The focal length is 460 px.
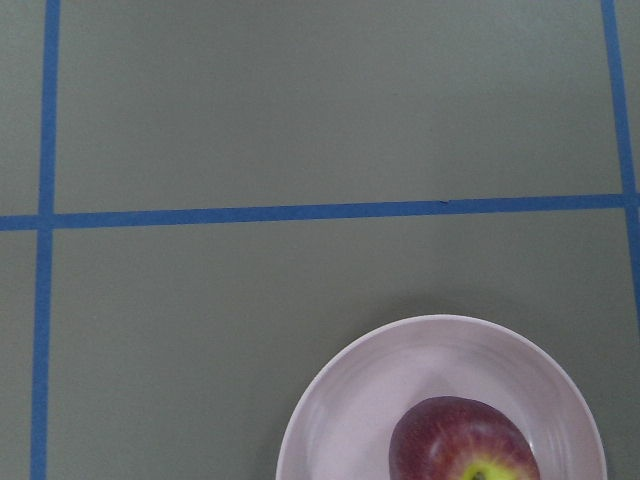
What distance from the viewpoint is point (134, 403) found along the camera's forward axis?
0.986 feet

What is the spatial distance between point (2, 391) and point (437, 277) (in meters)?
0.295

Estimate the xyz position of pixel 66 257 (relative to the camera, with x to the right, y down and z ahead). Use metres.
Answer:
(-0.169, 0.010, 0.308)

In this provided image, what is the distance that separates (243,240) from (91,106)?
0.140 meters

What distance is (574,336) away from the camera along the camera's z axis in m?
0.314

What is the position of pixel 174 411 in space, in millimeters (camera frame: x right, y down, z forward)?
(-94, 110, 301)

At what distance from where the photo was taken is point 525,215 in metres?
0.322

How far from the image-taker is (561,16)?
13.34 inches

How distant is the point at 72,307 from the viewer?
0.305 meters

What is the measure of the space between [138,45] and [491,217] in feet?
0.899

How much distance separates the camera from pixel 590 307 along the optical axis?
1.039ft

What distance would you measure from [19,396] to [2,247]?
3.86 inches

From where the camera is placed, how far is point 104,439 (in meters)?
0.298

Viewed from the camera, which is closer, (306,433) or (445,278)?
(306,433)

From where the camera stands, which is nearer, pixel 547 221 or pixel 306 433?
pixel 306 433

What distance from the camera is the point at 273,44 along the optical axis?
32.9 centimetres

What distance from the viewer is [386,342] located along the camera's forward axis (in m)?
0.291

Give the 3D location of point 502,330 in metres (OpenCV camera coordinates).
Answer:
(0.112, 0.055, 0.285)

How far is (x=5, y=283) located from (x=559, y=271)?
1.222 ft

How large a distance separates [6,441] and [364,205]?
0.914ft
